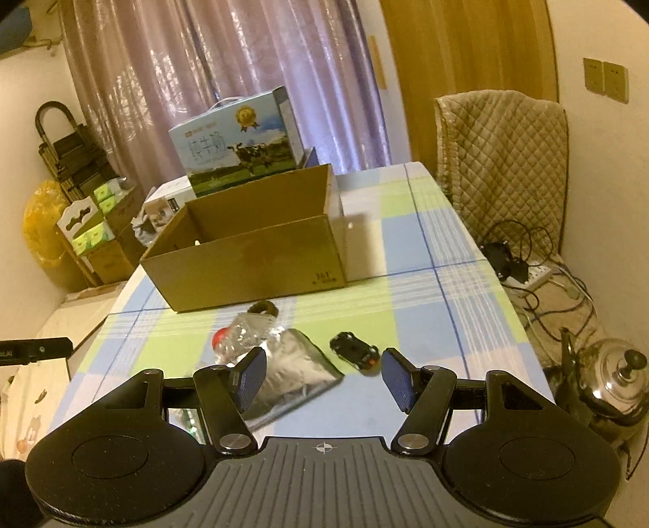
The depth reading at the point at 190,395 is 0.080 m.
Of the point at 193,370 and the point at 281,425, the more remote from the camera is the point at 193,370.
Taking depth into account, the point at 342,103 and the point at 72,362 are 1.684 m apart.
